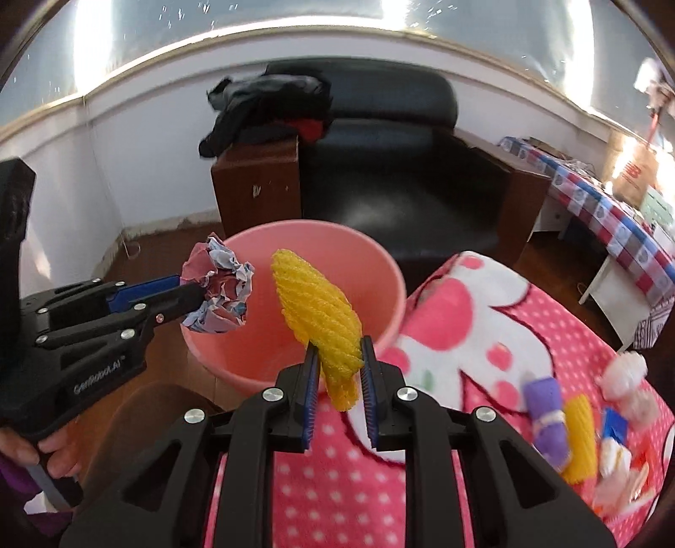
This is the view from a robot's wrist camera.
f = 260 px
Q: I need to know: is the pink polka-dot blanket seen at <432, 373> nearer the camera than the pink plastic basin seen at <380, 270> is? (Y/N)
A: Y.
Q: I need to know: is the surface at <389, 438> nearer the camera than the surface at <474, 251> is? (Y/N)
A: Y.
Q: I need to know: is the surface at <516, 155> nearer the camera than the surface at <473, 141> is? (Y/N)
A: N.
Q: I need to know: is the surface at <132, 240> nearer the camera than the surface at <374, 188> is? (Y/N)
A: N.
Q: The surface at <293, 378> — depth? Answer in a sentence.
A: I'd say 9.0 centimetres.
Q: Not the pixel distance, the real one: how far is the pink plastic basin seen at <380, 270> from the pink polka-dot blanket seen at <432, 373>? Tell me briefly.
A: Roughly 12.3 centimetres in a straight line.
